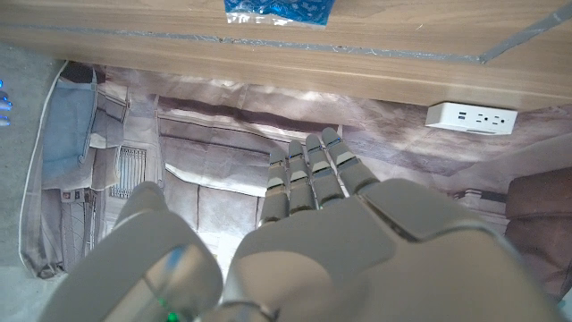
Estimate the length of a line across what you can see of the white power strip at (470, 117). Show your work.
Actual size ≈ 5.2 cm
Opposite edges: (469, 131), (472, 106)
Size in pixels = √((472 - 469)² + (131 - 106)²) = 25 px
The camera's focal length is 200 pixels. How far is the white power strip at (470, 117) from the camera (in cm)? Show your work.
Distance from the camera = focal length · actual size / size in pixels = 200 · 5.2 / 25 = 41.6 cm
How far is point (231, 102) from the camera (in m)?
0.620
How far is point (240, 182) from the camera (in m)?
0.590
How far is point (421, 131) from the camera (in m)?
0.525
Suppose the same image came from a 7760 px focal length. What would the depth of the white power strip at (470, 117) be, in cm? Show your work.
Distance from the camera = focal length · actual size / size in pixels = 7760 · 5.2 / 25 = 1614.1 cm
